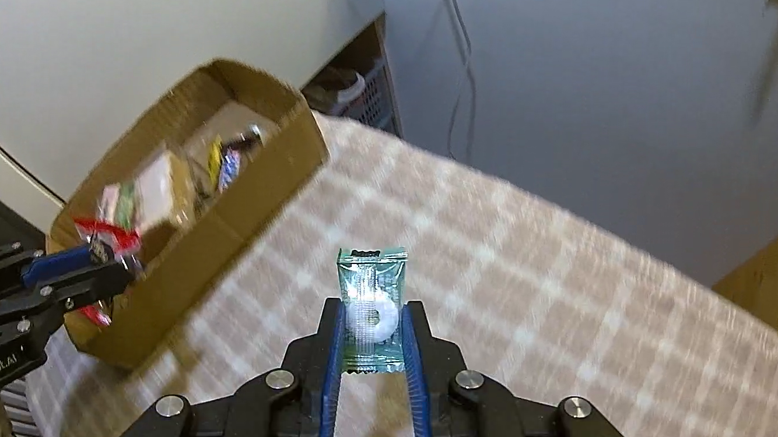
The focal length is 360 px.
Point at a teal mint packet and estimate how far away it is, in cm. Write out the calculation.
Position in the image: (371, 276)
Endpoints: (372, 250), (374, 372)
Apparent size = sqrt((374 - 372)^2 + (372 - 250)^2) = 122 px
True size: about 4.4 cm
Distance = focal length * true size / apparent size = 360 * 4.4 / 122 = 13.0 cm
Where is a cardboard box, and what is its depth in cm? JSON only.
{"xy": [199, 255], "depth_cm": 22.8}
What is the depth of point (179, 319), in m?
0.246
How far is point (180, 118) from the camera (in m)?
0.323
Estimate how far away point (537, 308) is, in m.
0.200
